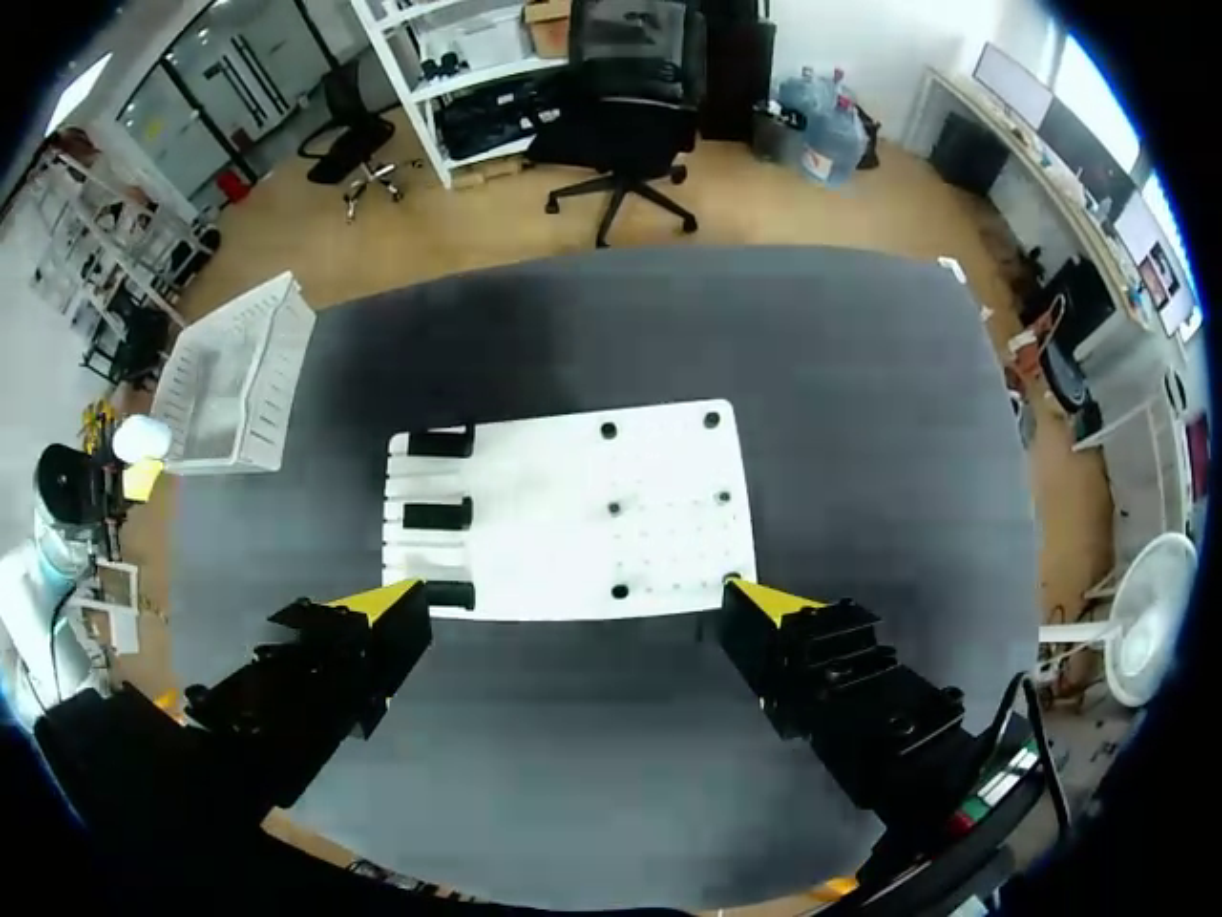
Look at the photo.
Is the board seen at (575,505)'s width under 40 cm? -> Yes.
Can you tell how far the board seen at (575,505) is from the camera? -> 30.0 cm.
